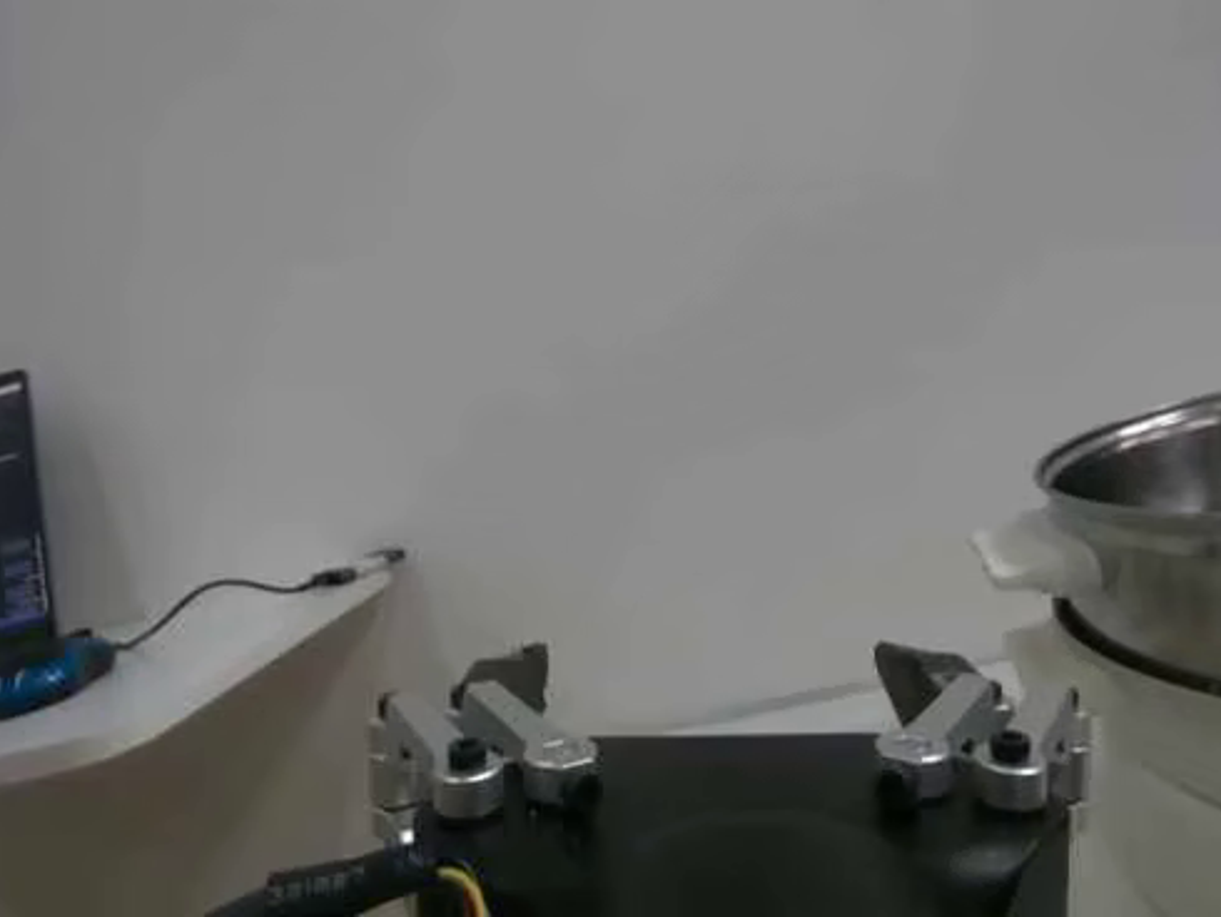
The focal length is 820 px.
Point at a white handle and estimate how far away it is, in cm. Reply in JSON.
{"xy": [1037, 559], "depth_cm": 37.0}
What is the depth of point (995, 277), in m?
0.673
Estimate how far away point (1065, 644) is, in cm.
39.5
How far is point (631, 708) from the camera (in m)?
0.752
